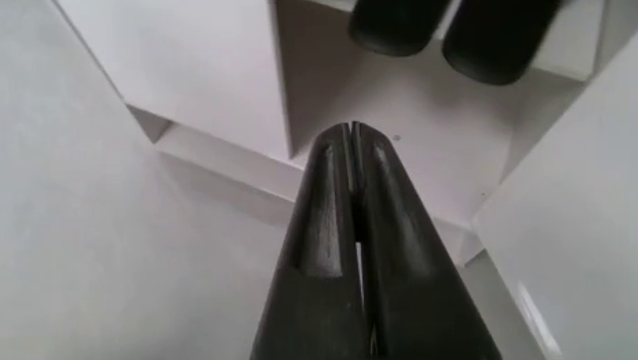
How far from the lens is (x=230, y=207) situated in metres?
0.833

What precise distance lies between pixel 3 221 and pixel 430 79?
80.7cm

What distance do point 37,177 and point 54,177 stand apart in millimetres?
33

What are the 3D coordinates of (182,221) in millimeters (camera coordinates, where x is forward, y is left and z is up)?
(827, 251, -75)

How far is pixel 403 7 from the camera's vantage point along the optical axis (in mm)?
428

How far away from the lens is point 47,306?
0.787m

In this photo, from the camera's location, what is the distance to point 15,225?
0.831m

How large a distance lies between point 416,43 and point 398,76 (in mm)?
280

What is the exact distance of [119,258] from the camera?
80.9cm

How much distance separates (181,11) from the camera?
449 mm

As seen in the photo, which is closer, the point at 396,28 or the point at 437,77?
the point at 396,28

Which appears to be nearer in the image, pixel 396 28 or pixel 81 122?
pixel 396 28

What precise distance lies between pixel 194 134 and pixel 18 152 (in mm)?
345

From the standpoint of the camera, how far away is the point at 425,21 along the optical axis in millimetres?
421

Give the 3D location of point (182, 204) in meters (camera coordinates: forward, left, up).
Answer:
(0.837, 0.254, -0.045)

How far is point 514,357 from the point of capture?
66.6 centimetres

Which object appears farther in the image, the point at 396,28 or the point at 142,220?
the point at 142,220
